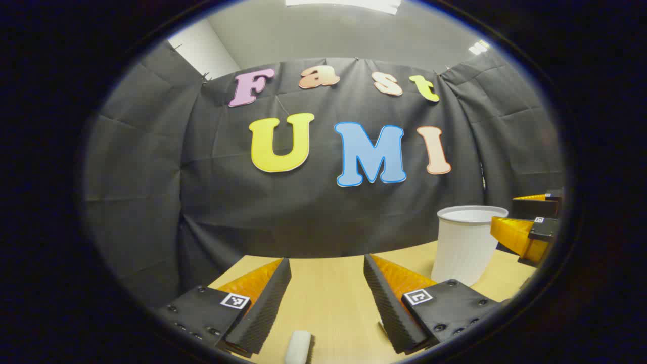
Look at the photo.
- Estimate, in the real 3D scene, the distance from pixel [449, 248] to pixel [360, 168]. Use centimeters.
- Straight-line distance, pixel [449, 248] to pixel [360, 168]: 54.2 cm.
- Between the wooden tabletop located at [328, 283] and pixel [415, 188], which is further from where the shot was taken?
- In this photo, of pixel [415, 188] and the wooden tabletop located at [328, 283], the more distant one is pixel [415, 188].
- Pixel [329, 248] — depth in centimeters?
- Pixel [329, 248] sits 70.0 cm from the camera.
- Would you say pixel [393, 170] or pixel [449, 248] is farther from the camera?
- As for pixel [393, 170] and pixel [449, 248], the farther away is pixel [393, 170].
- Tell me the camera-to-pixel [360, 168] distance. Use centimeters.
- The z-distance from the camera to pixel [360, 168] is 72.8 cm.
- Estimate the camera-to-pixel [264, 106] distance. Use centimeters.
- The range from the camera to pixel [264, 106] is 74.3 cm.
